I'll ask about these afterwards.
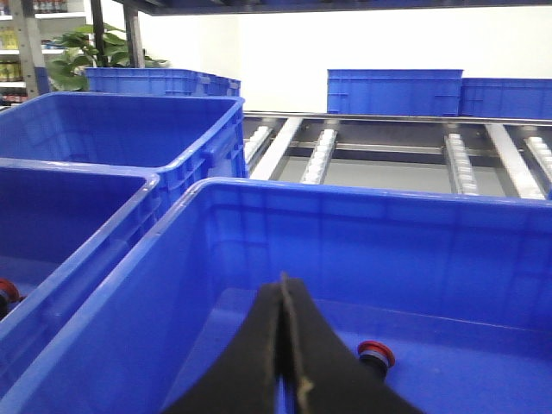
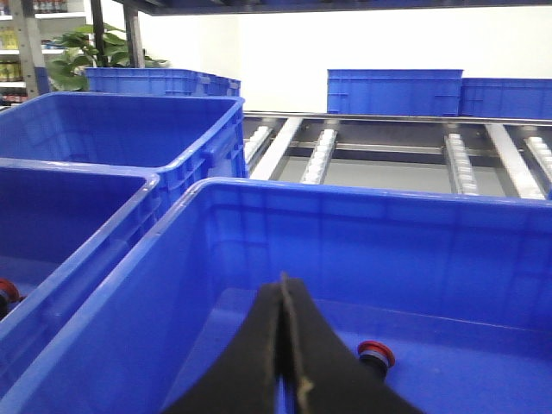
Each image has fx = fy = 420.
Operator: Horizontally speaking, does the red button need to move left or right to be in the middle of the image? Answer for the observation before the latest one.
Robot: left
